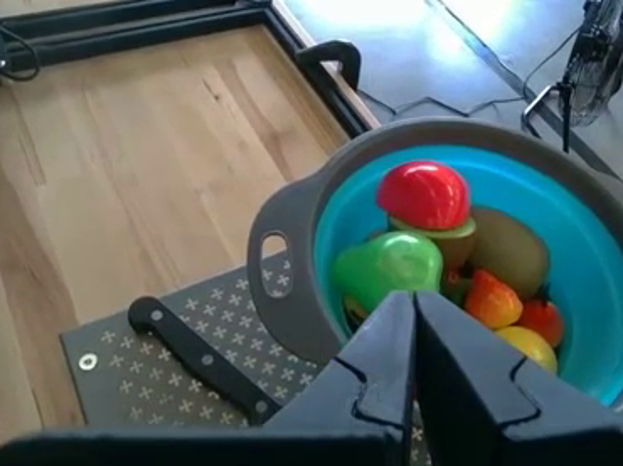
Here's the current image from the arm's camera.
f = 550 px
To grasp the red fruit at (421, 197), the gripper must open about 2.1 inches.
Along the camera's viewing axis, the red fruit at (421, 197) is 12.0 inches out.
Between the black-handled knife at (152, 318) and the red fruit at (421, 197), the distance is 6.5 inches.
